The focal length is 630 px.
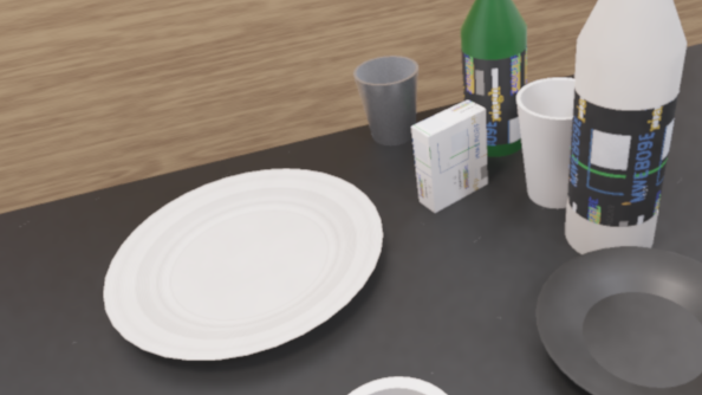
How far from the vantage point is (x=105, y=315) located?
57.3cm

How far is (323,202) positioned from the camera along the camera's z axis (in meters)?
0.64

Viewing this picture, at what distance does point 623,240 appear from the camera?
508 mm

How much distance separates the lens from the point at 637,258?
1.641 ft

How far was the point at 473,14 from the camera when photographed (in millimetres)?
604

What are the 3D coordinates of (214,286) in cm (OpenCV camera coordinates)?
(-12.0, 7.9, 57.4)

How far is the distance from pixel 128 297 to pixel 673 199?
19.80 inches

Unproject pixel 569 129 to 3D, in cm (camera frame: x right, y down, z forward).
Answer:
(18.7, -5.8, 52.7)

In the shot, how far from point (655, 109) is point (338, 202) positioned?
309 mm

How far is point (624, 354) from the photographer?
1.465 ft

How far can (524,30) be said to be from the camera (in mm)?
603

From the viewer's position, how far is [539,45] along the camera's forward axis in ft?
3.63

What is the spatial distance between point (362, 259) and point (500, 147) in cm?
21.7

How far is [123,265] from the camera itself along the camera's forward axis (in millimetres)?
597

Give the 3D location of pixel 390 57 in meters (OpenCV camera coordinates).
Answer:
(0.046, -0.161, 0.719)

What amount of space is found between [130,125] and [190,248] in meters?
0.47

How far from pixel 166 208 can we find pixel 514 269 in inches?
13.83
